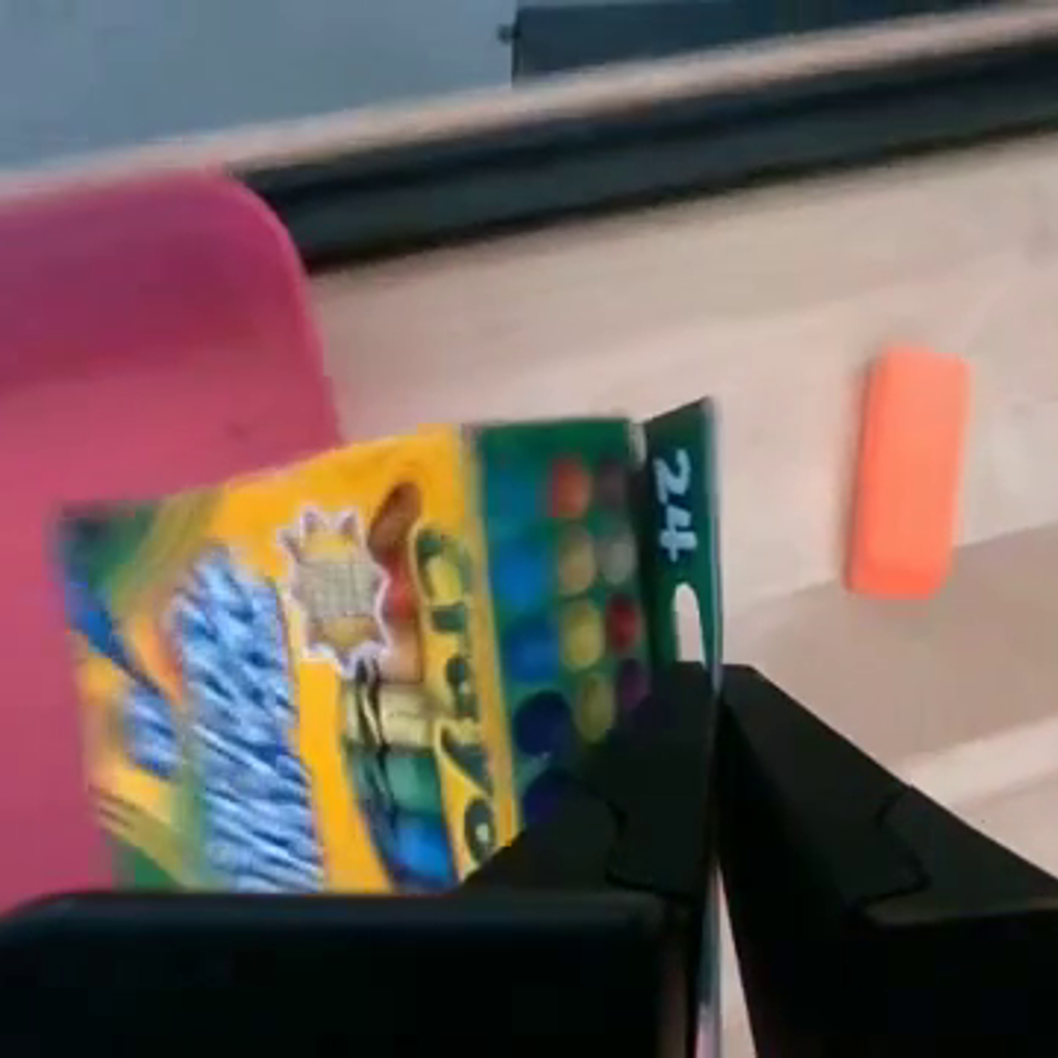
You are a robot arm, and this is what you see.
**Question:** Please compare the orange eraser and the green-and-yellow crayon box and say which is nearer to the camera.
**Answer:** The green-and-yellow crayon box is closer to the camera.

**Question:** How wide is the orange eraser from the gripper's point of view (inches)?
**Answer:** Something like 1.0 inches.

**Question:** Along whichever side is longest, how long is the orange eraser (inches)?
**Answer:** I'd put the orange eraser at 2.4 inches.

